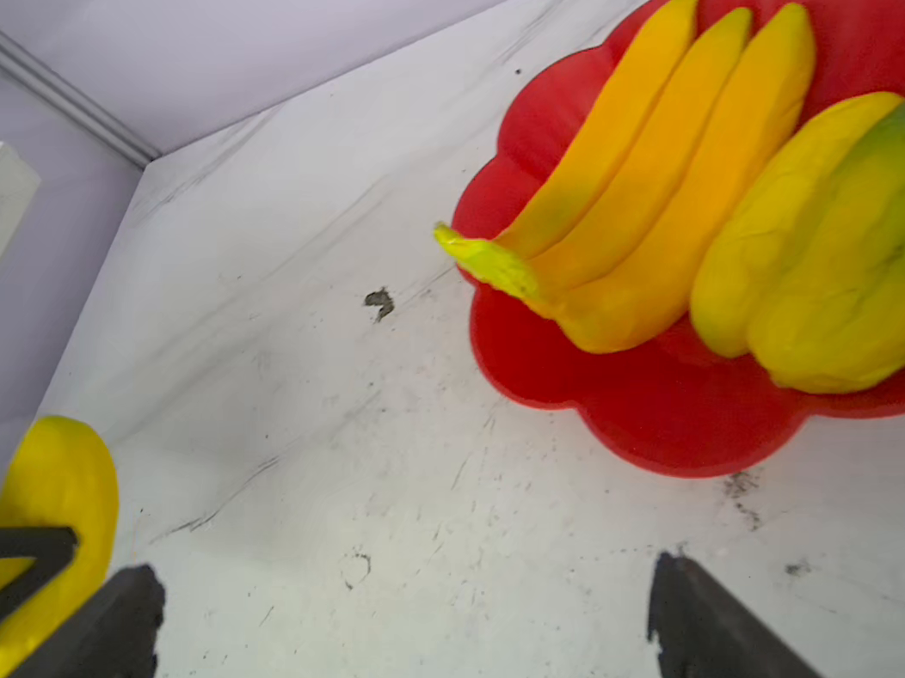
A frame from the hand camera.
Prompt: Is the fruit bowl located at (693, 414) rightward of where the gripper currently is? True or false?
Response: true

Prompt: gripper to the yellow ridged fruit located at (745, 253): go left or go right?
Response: right

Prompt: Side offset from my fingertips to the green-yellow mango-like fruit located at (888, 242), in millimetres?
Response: right: 165 millimetres

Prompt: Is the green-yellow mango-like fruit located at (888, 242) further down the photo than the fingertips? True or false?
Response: false

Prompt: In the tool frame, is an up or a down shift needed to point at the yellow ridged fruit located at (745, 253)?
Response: down

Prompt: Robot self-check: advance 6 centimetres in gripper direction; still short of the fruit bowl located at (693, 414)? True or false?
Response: true

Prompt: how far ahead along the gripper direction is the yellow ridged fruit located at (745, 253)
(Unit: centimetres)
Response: about 16.0 centimetres

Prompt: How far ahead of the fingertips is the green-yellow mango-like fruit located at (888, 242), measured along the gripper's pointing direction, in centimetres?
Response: about 11.1 centimetres

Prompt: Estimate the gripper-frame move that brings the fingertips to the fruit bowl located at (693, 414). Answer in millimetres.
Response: right: 129 millimetres, down: 81 millimetres, forward: 131 millimetres

